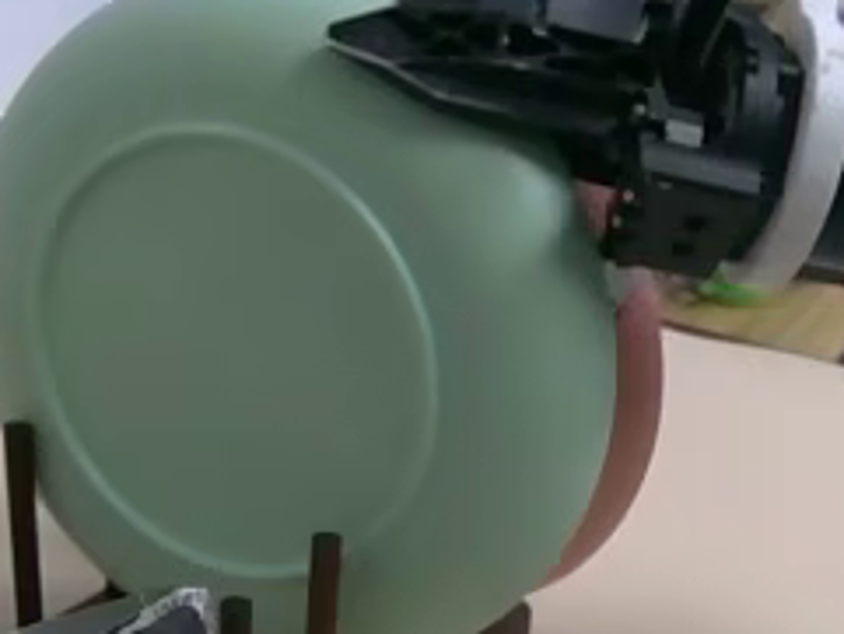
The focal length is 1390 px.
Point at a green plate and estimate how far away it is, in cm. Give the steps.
Pixel: (285, 306)
Endpoints: (24, 81), (546, 569)
Size in pixels = √((546 - 24)² + (569 - 81)²) = 715 px
Real size ≈ 18.1 cm
Distance = focal length × real size / size in pixels = 1390 × 18.1 / 715 = 35.2 cm
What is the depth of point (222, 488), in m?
0.364
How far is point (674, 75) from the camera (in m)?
0.328
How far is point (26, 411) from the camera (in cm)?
37.4
